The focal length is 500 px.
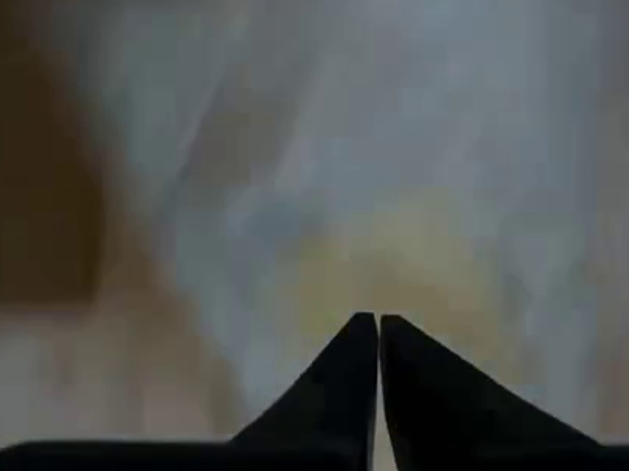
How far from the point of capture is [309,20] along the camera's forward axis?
0.844ft

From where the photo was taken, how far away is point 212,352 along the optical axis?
0.839 ft

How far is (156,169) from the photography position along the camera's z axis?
27.3 cm

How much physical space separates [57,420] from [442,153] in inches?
9.72

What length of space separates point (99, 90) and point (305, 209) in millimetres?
140

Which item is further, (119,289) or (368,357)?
(119,289)

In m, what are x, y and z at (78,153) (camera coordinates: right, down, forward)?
(-0.133, -0.046, 0.285)

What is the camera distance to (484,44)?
23.2cm

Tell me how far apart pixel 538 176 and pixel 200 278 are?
0.562 ft

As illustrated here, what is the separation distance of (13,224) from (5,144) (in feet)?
0.154

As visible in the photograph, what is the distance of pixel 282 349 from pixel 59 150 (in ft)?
0.560

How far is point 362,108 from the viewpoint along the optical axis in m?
0.246

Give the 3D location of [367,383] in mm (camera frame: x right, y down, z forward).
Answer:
(8, 22, 73)

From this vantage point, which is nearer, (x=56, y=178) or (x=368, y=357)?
(x=368, y=357)

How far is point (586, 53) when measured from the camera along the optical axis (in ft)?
0.721

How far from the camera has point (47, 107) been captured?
0.290 meters

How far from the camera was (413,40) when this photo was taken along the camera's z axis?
0.242 meters

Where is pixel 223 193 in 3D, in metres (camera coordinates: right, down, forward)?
(-0.047, -0.021, 0.262)

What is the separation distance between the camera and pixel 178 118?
0.272 m

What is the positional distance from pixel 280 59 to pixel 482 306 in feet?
0.520
